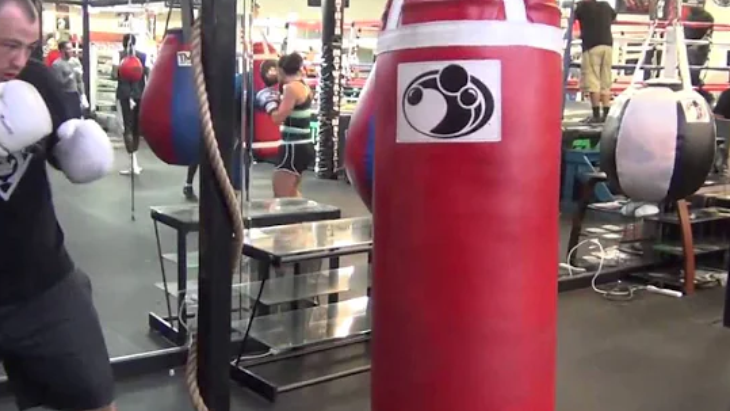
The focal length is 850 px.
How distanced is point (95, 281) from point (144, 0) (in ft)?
9.75

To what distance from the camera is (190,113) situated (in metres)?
3.21

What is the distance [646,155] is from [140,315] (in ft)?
8.69

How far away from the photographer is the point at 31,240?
1.93m

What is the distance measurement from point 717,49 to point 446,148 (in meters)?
13.8

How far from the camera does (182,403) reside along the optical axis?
3.38 meters

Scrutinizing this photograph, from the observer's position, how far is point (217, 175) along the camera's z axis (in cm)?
225

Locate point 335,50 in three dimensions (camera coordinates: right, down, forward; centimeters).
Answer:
(-32, -167, 918)

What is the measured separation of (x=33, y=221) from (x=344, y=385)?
1.95m

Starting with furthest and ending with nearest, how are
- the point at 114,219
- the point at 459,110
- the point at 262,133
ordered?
the point at 114,219 > the point at 262,133 > the point at 459,110

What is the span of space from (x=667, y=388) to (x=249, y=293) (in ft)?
6.33

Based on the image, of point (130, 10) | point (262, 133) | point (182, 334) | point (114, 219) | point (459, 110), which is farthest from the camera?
point (130, 10)

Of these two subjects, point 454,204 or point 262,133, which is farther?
point 262,133

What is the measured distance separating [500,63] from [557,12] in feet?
0.55

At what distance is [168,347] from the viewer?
3.95m

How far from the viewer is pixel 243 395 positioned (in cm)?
348

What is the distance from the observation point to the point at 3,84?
1754mm

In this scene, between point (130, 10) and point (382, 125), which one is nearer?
point (382, 125)

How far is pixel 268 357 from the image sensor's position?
3.84 metres

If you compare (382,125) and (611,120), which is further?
(611,120)

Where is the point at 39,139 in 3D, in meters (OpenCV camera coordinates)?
(-0.69, -0.14, 1.80)

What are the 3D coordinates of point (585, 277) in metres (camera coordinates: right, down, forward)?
(1.42, 0.46, 5.51)

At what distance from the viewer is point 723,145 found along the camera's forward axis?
297 inches
